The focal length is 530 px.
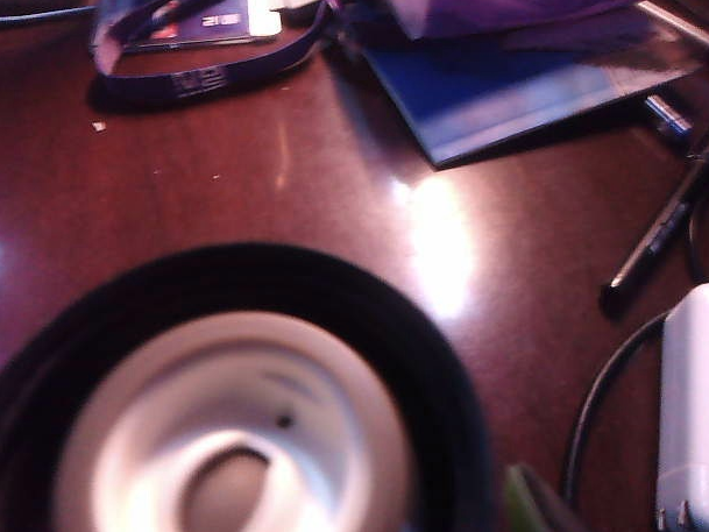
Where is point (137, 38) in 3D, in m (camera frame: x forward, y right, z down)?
(0.297, -0.121, -0.126)

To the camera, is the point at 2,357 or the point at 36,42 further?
the point at 36,42

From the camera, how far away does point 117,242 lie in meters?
0.220

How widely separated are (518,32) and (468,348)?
0.598 feet

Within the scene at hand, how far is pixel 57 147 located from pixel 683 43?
12.39 inches

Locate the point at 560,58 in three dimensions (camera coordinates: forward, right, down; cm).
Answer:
(26.8, 10.4, -10.5)

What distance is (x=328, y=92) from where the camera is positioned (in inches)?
10.88

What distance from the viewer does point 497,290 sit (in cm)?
20.5

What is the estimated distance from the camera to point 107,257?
216 mm

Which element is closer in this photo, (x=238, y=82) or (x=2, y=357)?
(x=2, y=357)

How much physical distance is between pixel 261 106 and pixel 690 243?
20.5 centimetres

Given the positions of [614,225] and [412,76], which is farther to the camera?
[412,76]

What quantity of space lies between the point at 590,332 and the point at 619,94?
0.420 feet

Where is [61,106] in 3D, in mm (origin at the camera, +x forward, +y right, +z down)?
(271, -149, -81)

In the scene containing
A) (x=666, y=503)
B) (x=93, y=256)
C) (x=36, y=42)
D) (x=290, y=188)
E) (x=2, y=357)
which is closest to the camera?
(x=666, y=503)

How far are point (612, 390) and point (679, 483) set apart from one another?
40 mm

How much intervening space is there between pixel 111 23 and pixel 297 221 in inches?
6.50

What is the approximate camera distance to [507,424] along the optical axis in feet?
0.573

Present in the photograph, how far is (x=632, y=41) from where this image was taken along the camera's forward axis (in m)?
0.270

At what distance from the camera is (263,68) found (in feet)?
0.911

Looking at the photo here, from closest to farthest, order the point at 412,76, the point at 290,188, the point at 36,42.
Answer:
the point at 290,188, the point at 412,76, the point at 36,42

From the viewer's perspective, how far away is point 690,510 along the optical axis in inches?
5.38

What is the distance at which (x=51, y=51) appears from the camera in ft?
0.984
